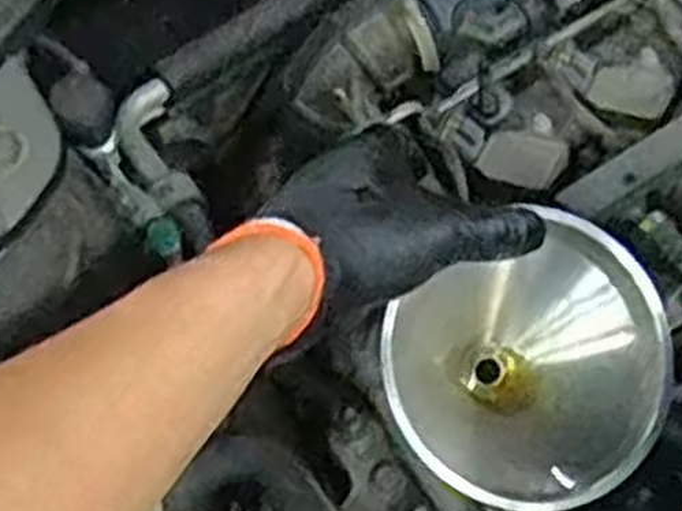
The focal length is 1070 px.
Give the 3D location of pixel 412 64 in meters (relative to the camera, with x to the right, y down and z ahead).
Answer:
(0.052, -0.138, 0.776)

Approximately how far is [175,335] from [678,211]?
1.143 ft

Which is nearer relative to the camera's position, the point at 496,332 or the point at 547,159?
the point at 496,332

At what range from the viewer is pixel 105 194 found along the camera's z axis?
0.692 m

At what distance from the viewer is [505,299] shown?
0.568 metres

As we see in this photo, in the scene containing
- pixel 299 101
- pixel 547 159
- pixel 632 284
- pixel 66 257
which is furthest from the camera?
pixel 299 101

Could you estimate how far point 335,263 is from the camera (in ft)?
1.440

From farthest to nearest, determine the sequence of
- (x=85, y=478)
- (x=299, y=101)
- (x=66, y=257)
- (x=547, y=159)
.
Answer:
(x=299, y=101) > (x=547, y=159) > (x=66, y=257) > (x=85, y=478)

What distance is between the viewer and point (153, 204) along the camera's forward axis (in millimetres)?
743

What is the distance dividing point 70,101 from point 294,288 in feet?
1.144

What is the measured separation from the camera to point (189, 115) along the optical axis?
96.8cm

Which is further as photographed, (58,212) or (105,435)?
(58,212)

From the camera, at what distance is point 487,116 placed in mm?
698

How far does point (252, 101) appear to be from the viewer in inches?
39.72

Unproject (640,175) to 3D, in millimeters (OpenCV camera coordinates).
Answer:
(173, -46, 613)

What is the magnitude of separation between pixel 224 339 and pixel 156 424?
0.045 metres

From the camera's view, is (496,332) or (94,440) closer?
(94,440)

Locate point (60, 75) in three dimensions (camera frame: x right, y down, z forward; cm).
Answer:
(-18.2, -11.7, 71.1)

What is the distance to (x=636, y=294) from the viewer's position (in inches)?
21.16

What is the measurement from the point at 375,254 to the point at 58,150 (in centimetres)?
18.7

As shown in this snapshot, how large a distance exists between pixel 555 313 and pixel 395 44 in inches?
11.35

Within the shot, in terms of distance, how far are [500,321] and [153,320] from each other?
0.792ft

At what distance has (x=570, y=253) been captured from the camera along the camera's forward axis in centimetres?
54.7
